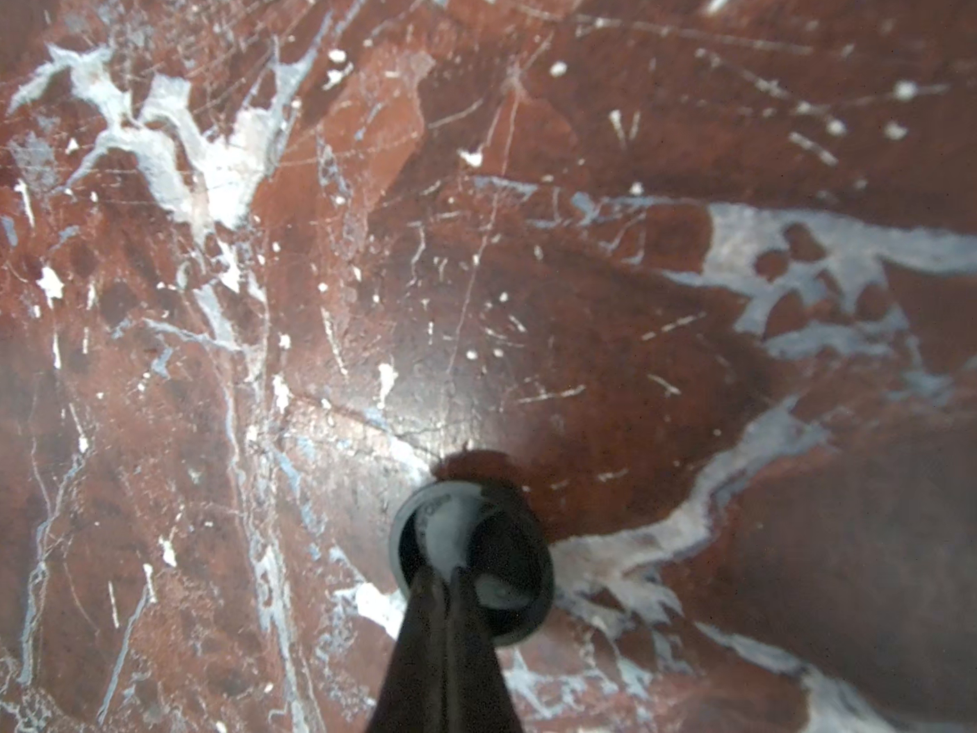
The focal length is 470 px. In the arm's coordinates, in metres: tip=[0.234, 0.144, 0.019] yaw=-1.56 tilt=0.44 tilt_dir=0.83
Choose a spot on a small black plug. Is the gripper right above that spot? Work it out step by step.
Small black plug: pixel (516, 548)
Going straight down, the gripper lands at: (457, 554)
Offset right in the picture ≈ 0.013 m
Offset up in the picture ≈ 0.003 m
Picture right, in the arm's axes = (cos(yaw), sin(yaw)) = (cos(-1.56), sin(-1.56)) = (0.011, -1.000)
Picture up, in the arm's axes = (-sin(yaw), cos(yaw)) = (1.000, 0.011)
Move = offset right * picture right + offset up * picture up = 0.013 * (0.011, -1.000) + 0.003 * (1.000, 0.011) = (0.003, -0.013) m
Goal = tip + move = (0.234, 0.144) + (0.003, -0.013) = (0.237, 0.131) m
Length of the move = sqrt(0.003^2 + (-0.013)^2) = 0.013 m
Lined up (within 0.02 m)? 0.013 < 0.02, so yes
